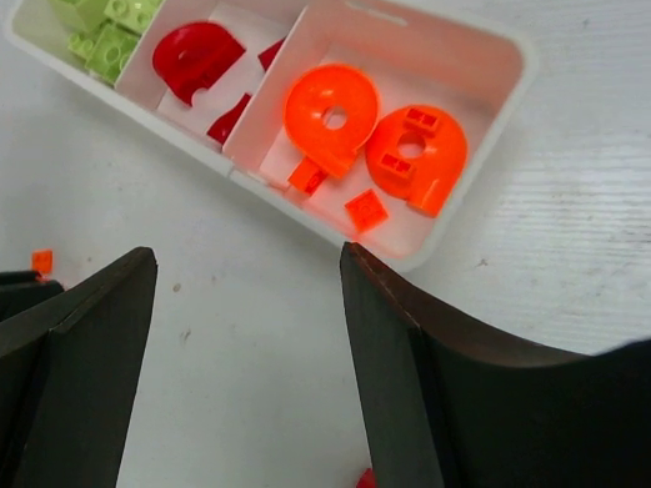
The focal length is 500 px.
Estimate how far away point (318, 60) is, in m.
0.263
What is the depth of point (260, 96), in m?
0.238
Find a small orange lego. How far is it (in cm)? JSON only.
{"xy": [366, 210], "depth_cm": 23.9}
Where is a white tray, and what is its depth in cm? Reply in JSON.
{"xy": [469, 66], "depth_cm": 20.8}
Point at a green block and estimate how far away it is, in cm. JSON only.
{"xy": [80, 0], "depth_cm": 29.8}
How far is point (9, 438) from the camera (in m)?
0.065
